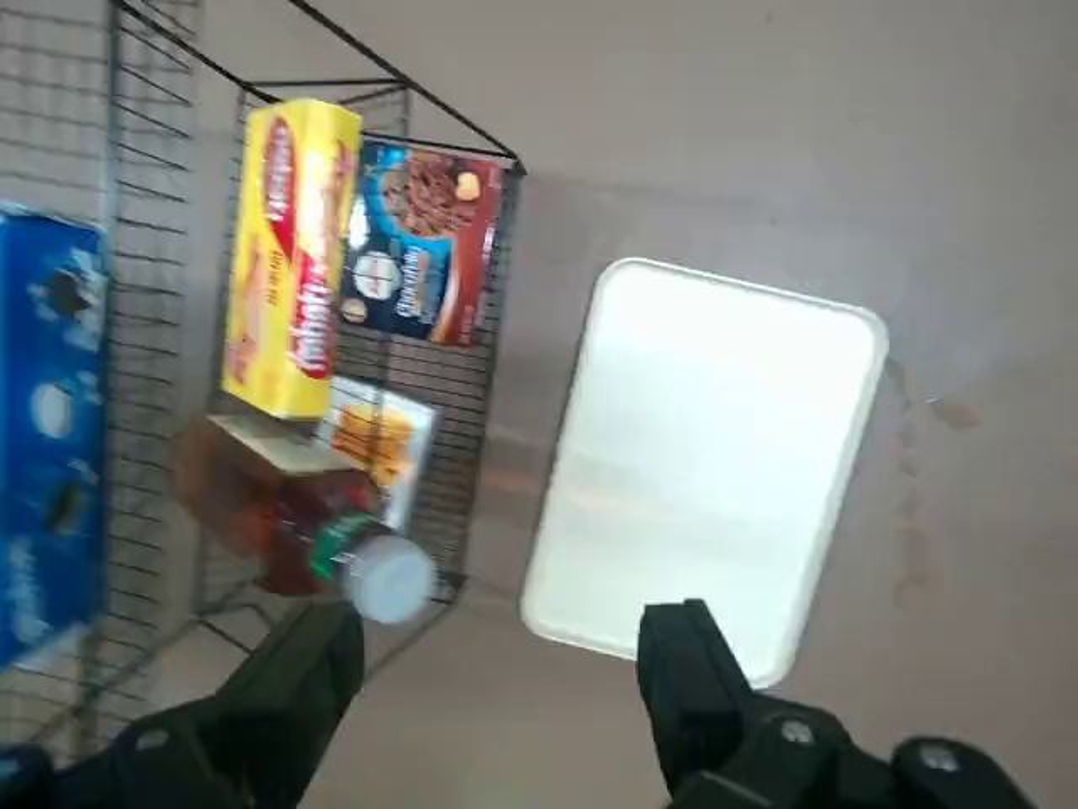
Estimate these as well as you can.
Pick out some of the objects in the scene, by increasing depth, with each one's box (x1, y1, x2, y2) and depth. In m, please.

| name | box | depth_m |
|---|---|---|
| blue box | [0, 206, 108, 667] | 0.247 |
| brown bottle | [177, 416, 435, 624] | 0.361 |
| yellow box | [222, 99, 362, 418] | 0.396 |
| dark blue food box | [340, 142, 504, 347] | 0.550 |
| white food packet | [313, 376, 438, 533] | 0.593 |
| white plastic tray | [522, 260, 888, 688] | 0.618 |
| black wire basket | [0, 0, 524, 762] | 0.620 |

